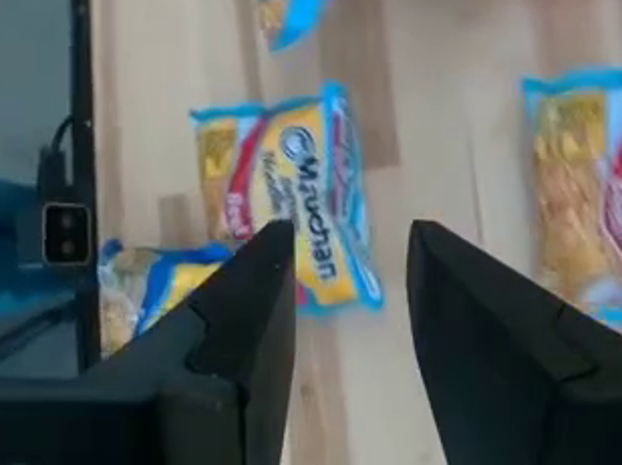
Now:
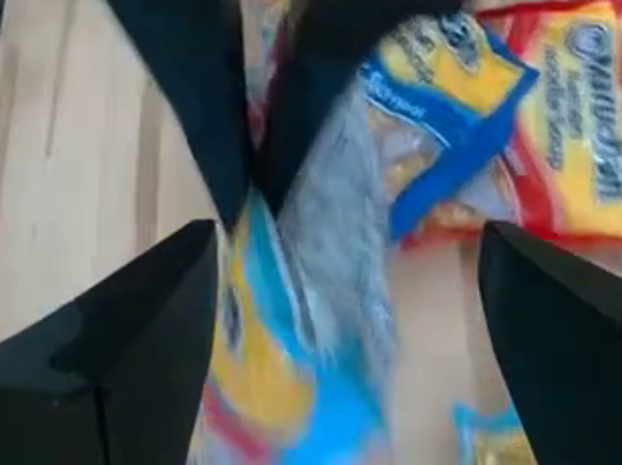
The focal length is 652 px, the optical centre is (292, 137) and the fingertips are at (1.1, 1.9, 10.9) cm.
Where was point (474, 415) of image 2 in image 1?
[539, 84]
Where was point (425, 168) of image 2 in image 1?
out of view
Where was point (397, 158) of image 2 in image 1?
out of view
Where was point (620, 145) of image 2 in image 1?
out of view
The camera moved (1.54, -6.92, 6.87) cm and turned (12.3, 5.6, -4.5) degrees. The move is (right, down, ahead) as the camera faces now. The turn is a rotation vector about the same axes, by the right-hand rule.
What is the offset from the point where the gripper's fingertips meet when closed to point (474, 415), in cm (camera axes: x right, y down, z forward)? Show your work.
In image 1: (539, 84)
Lens distortion: small
Without the rotation = (539, 84) rotated by (-12.3, -5.6, 4.5) degrees = (468, 241)
Parallax in y = 241 − 415 = -174 px
Pixels from centre = 241 − 137 = 104 px
Depth = (focal length × move down − pixels from centre × move ahead) / parallax = (652 × (-6.92) − 104 × 6.87) / (-174) = (-4511.84 − 714.48) / (-174) = -5226.32 / (-174) = 30.0 cm
Right of the camera = (x − centre x) × depth / focal length = (474 − 292) × 30.0 / 652 = 8.4 cm
Down from the camera = (y − centre y) × depth / focal length = (415 − 137) × 30.0 / 652 = 12.8 cm
Offset = (right, down, depth) − fingertips = (8.4, 12.8, 30.0) − (1.1, 1.9, 10.9) = (7.3, 10.9, 19.1) cm
Between the fingers? no
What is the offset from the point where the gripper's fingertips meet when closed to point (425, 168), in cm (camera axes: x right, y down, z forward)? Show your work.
In image 1: out of view, so can't triangulate
Estimated depth ≈ 31.4 cm
Right of the camera = (x − centre x) × depth / focal length = (425 − 292) × 31.4 / 652 = 6.4 cm
Down from the camera = (y − centre y) × depth / focal length = (168 − 137) × 31.4 / 652 = 1.5 cm
Offset = (right, down, depth) − fingertips = (6.4, 1.5, 31.4) − (1.1, 1.9, 10.9) = (5.3, -0.4, 20.5) cm
Between the fingers? no
